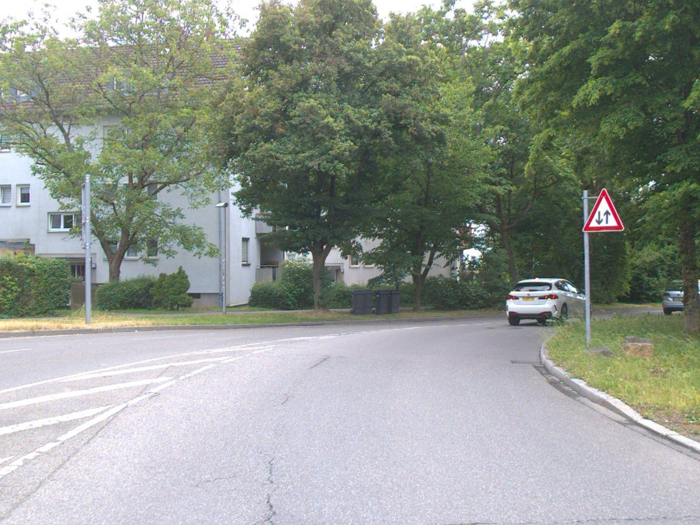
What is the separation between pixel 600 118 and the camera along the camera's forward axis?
16435 millimetres

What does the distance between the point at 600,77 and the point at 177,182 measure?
2071 centimetres

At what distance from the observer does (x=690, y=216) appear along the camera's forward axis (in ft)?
48.4

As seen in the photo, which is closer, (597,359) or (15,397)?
(15,397)

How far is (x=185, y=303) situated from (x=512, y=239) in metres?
17.0

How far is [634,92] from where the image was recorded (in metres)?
14.6

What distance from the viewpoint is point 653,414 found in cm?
791

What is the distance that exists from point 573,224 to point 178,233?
75.8 feet

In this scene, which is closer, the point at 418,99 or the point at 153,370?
the point at 153,370

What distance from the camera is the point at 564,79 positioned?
16374mm

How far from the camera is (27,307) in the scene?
2588 cm

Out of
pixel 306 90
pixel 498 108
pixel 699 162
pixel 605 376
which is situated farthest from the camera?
pixel 498 108

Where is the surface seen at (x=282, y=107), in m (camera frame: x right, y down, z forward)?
(-2.07, -4.52, 22.91)

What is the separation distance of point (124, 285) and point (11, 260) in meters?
7.00

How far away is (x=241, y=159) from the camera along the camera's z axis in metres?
23.9

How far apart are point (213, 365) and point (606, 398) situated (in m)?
5.45

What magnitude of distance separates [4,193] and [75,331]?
2504 centimetres

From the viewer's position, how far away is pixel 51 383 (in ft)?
29.0

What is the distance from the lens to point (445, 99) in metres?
28.6

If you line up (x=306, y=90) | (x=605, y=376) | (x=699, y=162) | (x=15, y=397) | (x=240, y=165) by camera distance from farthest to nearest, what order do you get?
(x=240, y=165) → (x=306, y=90) → (x=699, y=162) → (x=605, y=376) → (x=15, y=397)

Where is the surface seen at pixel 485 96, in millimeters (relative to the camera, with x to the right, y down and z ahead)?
(6295, -7380, 34923)

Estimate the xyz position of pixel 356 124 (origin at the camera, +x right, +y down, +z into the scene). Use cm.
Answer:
(19, -414, 2355)

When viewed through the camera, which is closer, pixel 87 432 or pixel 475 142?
pixel 87 432
